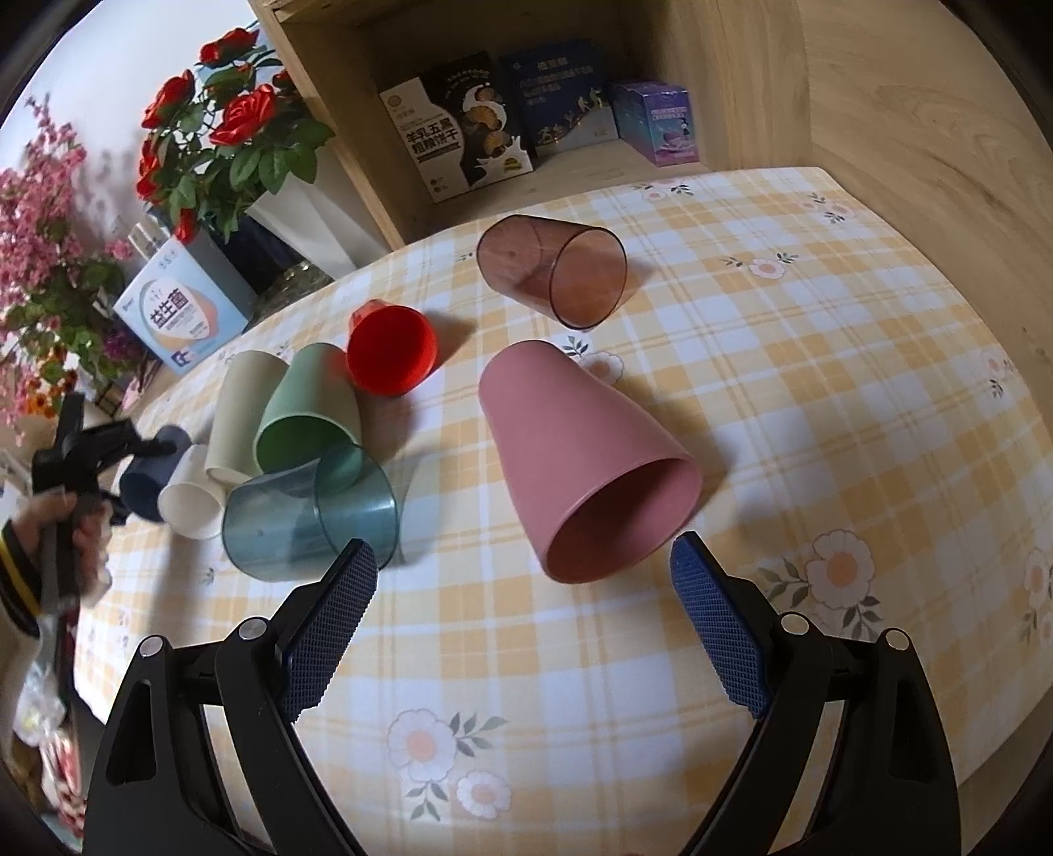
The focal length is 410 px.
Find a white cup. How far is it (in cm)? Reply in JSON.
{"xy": [191, 504], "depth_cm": 25.9}
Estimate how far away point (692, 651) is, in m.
0.144
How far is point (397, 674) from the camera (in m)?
0.175
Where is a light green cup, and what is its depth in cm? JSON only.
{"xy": [312, 411], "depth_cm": 21.1}
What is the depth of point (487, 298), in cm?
32.7
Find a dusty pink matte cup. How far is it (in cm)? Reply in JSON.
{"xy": [601, 486], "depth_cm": 12.4}
